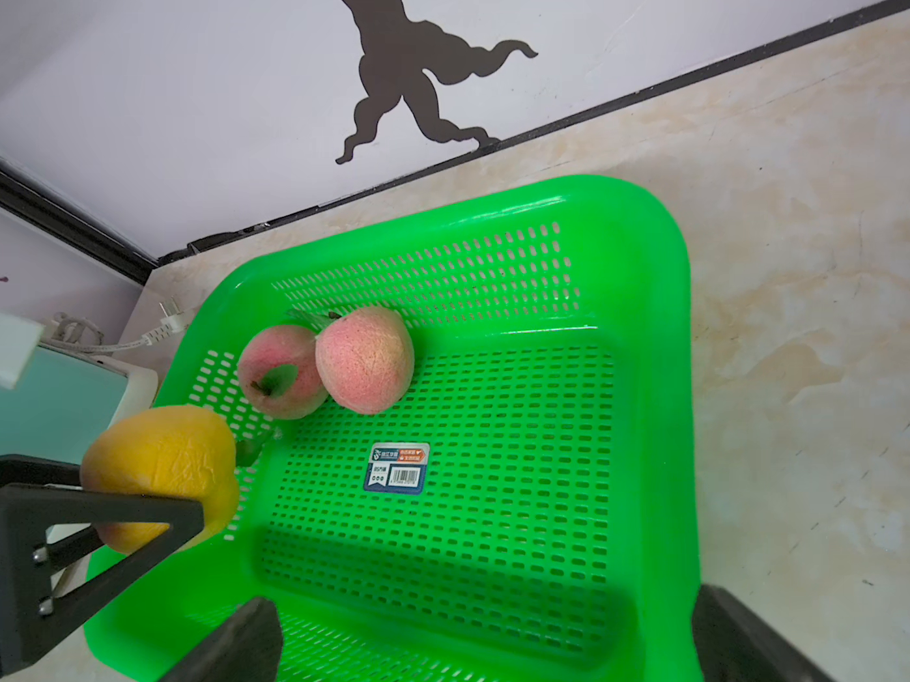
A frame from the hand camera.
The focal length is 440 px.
1. After a vertical cut through the gripper's center, which piece, right or left, should I keep to hold on to the peach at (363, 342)?
[A] left [B] right
[A] left
2. If this photo were mirrored horizontally, on which side of the gripper would the peach appear, right or left?
[A] left [B] right
[B] right
